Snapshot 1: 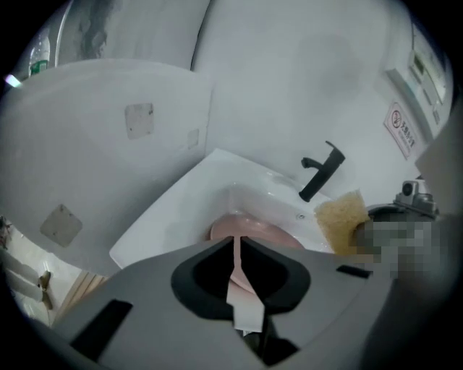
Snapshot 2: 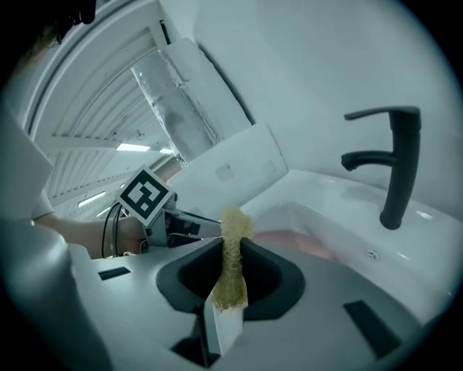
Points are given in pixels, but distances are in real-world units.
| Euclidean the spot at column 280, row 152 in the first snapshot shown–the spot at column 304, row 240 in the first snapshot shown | 330 mm |
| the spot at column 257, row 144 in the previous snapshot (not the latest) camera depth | 356 mm |
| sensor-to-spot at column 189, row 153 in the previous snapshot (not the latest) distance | 329 mm |
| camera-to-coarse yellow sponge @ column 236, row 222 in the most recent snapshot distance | 109 mm |
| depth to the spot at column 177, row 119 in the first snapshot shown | 219 mm |
